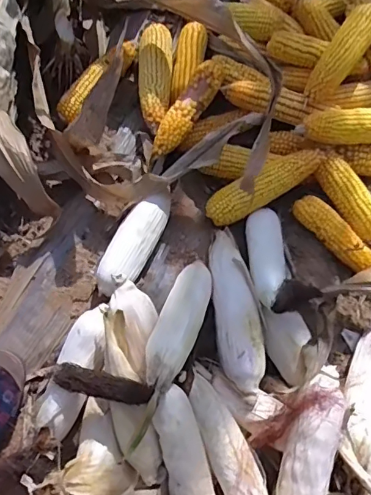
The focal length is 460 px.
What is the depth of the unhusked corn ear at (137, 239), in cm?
69.1
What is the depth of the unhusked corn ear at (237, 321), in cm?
64.4
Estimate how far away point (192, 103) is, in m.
0.72
